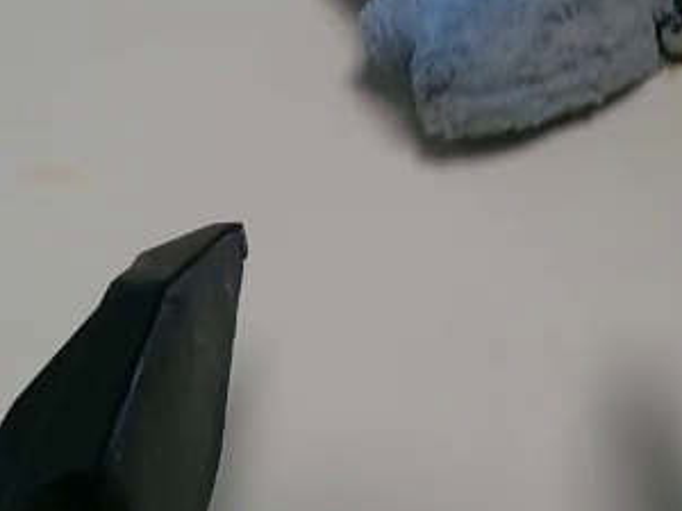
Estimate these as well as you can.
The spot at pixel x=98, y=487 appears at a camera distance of 7.9 cm.
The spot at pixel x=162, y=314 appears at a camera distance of 9.6 cm.
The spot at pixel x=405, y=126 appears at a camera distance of 20.9 cm.
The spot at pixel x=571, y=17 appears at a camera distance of 19.9 cm.
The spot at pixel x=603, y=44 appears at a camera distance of 20.5 cm.
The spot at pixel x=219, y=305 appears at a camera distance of 11.4 cm.
